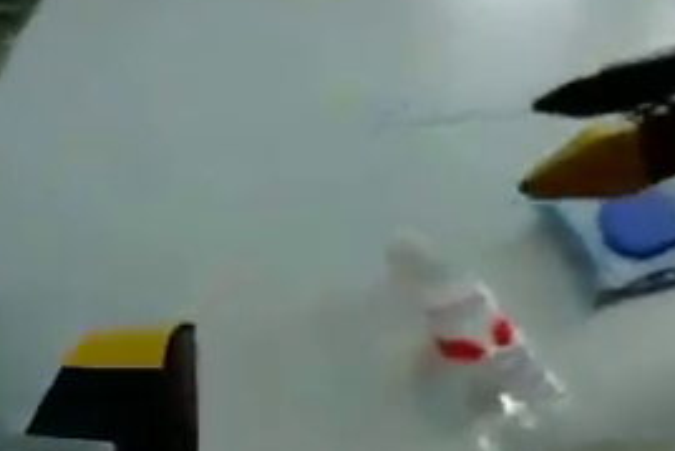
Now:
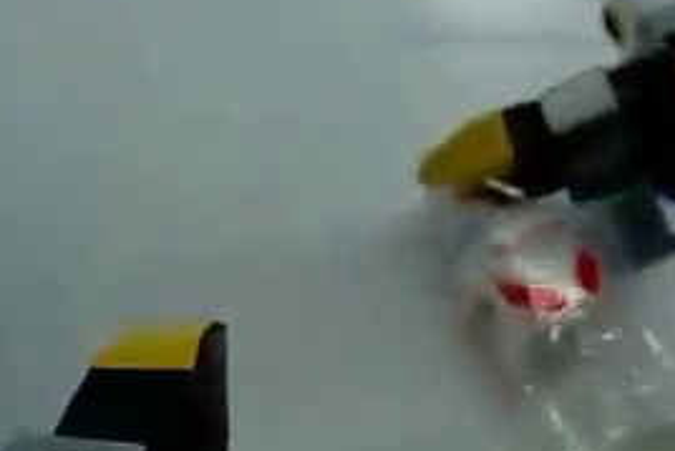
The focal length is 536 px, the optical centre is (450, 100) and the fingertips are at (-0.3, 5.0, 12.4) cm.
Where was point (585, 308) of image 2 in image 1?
[509, 357]
